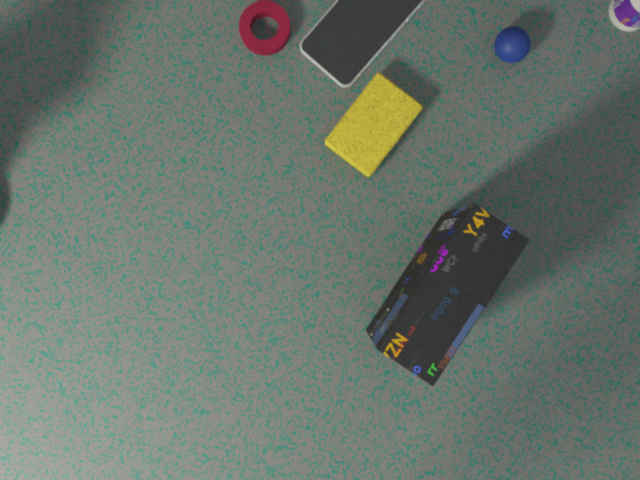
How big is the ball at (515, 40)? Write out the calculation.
True size ~ 3.9 cm
Edges: (499, 57), (525, 31)
Size in the image = sqrt((525 - 499)**2 + (57 - 31)**2) = 37 px
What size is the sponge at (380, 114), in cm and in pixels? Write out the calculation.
True size ~ 9.9 cm
Edges: (346, 160), (400, 89)
Size in the image = sqrt((400 - 346)**2 + (160 - 89)**2) = 89 px
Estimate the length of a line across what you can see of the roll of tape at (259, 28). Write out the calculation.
True size ~ 5.7 cm
Edges: (239, 28), (290, 28)
Size in the image = 290 - 239 = 51 px
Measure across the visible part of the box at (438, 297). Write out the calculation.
True size ~ 15.7 cm
Edges: (396, 362), (492, 216)
Size in the image = sqrt((492 - 396)**2 + (362 - 216)**2) = 175 px
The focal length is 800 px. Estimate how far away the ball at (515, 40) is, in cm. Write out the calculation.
Distance from the camera = focal length * true size / size in the image = 800 * 3.9 / 37 = 84.3 cm
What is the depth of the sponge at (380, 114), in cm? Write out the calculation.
Distance from the camera = focal length * true size / size in the image = 800 * 9.9 / 89 = 89.0 cm
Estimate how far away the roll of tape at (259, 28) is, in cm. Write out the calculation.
Distance from the camera = focal length * true size / size in the image = 800 * 5.7 / 51 = 89.4 cm
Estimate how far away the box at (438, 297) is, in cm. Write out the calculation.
Distance from the camera = focal length * true size / size in the image = 800 * 15.7 / 175 = 71.8 cm
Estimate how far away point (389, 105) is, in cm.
88.6
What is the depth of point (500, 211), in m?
0.91
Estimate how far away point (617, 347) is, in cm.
90.9
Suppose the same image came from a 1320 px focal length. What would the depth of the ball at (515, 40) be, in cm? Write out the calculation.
Distance from the camera = focal length * true size / size in the image = 1320 * 3.9 / 37 = 139.1 cm
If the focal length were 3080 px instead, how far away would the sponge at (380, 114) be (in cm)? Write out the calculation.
Distance from the camera = focal length * true size / size in the image = 3080 * 9.9 / 89 = 342.6 cm
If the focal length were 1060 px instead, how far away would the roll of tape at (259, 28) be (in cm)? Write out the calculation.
Distance from the camera = focal length * true size / size in the image = 1060 * 5.7 / 51 = 118.5 cm
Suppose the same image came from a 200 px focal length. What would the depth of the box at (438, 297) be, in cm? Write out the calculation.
Distance from the camera = focal length * true size / size in the image = 200 * 15.7 / 175 = 17.9 cm
